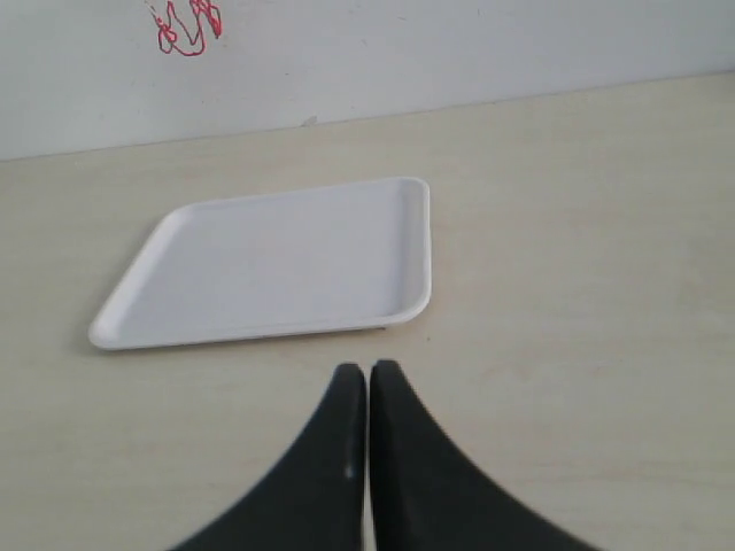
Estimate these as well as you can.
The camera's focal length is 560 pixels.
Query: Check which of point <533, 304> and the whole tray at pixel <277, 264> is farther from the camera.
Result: The whole tray at pixel <277, 264> is deeper.
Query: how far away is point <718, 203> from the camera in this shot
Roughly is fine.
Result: Depth: 429mm.
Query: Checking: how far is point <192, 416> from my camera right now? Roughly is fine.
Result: The camera is 357mm from point <192, 416>.
